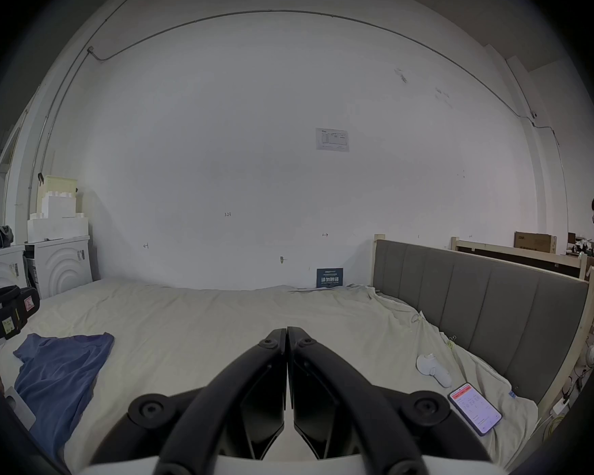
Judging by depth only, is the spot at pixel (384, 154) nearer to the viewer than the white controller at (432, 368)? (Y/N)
N

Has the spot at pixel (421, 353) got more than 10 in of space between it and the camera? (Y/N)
Y

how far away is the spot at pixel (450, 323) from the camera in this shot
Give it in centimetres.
~47 cm

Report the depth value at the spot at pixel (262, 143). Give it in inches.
~45 in

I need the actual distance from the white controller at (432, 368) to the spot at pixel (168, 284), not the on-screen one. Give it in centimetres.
~147 cm

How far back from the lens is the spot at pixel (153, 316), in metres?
~0.63 m

